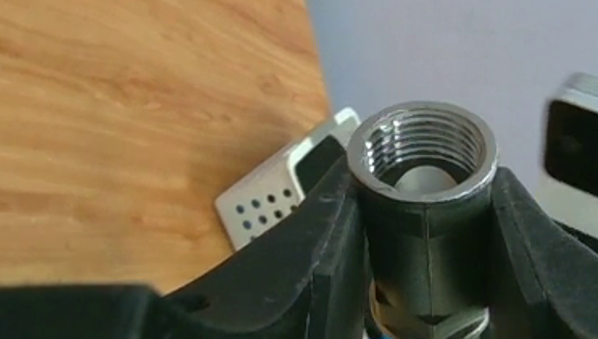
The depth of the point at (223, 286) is 8.5 cm.
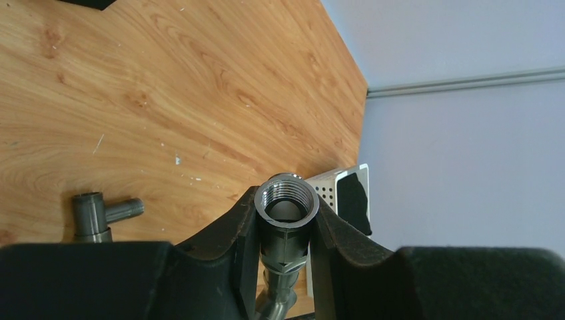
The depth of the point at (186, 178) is 37.4 cm.
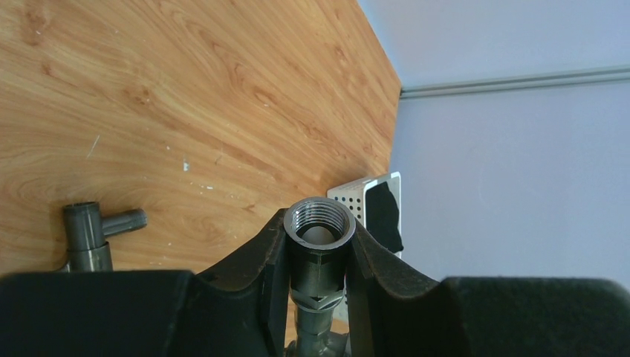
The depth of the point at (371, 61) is 77.7 cm.
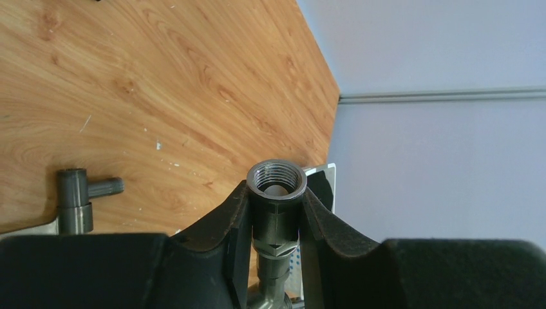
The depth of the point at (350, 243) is 7.5 cm.
